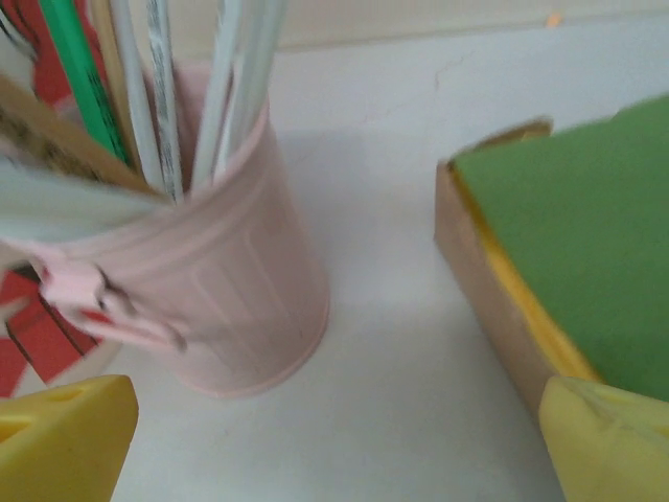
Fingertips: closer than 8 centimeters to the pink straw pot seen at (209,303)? yes
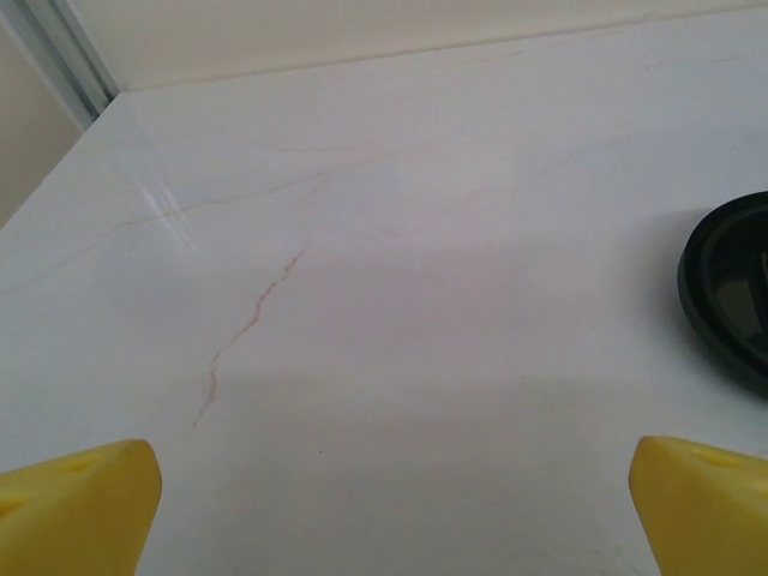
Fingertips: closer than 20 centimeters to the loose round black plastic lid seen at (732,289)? yes
